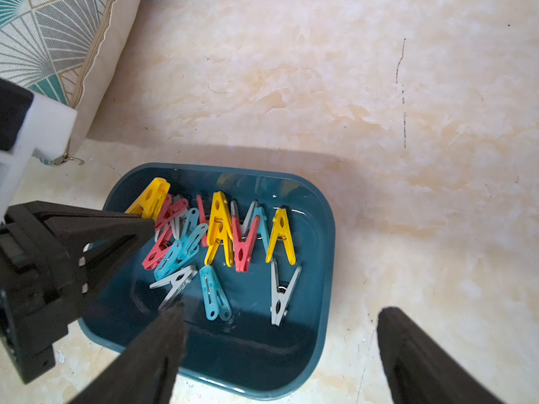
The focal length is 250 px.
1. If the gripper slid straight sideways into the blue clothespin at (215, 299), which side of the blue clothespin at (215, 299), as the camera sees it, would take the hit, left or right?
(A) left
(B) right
B
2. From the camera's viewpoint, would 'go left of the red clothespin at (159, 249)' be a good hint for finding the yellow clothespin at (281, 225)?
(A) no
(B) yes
A
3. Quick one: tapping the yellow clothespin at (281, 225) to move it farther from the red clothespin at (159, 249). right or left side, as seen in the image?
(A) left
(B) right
A
